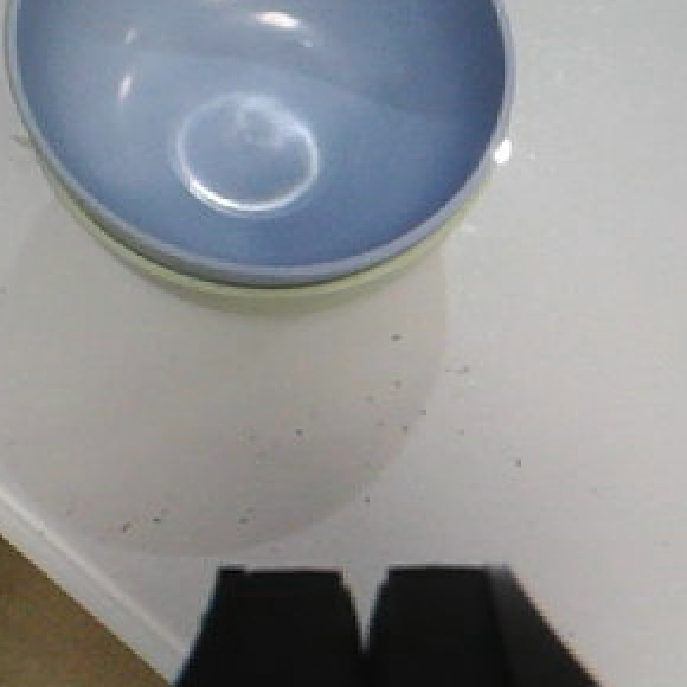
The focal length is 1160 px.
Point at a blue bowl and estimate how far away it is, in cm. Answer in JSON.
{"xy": [259, 39], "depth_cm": 36.7}
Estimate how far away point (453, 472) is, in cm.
34.2
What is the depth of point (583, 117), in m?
0.391
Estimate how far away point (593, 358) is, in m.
0.358
